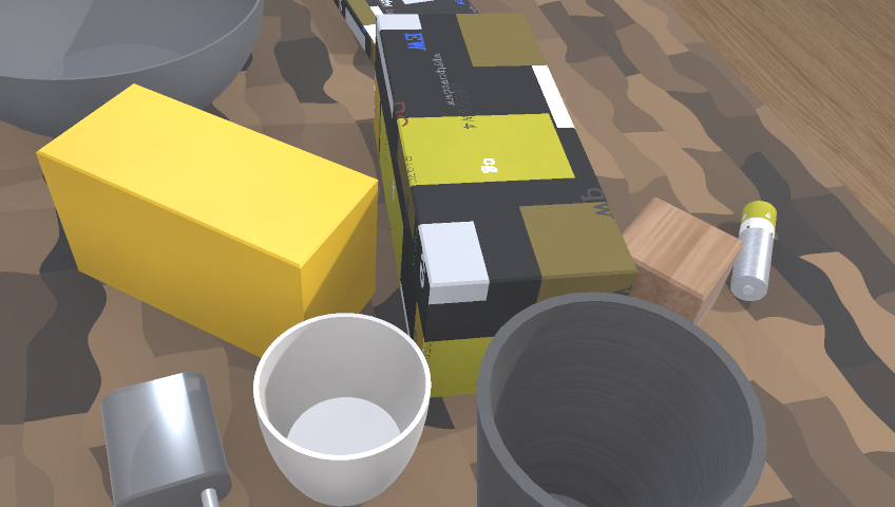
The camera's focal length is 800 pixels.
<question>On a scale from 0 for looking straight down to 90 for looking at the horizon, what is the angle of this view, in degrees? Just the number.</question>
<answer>44</answer>
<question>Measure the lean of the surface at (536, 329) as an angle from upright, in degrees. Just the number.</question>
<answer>7</answer>
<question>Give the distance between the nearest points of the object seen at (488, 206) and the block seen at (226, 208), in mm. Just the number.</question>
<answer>10</answer>
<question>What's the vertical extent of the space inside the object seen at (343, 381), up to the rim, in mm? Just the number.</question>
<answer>37</answer>
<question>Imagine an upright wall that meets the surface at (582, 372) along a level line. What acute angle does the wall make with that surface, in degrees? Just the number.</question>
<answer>7</answer>
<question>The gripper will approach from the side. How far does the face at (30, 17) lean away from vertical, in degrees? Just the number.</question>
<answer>39</answer>
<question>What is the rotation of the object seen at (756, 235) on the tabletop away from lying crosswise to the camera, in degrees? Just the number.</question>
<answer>69</answer>
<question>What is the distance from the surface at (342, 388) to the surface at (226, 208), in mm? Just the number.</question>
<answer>73</answer>
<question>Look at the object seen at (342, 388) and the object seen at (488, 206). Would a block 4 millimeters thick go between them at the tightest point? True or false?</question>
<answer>true</answer>
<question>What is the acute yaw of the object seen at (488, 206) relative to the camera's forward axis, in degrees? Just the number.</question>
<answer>14</answer>
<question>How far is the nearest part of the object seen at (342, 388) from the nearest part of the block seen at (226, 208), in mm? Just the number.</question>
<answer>5</answer>
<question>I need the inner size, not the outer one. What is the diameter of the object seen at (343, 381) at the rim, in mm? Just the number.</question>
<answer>49</answer>
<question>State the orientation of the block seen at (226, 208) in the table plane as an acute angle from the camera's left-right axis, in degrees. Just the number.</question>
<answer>26</answer>
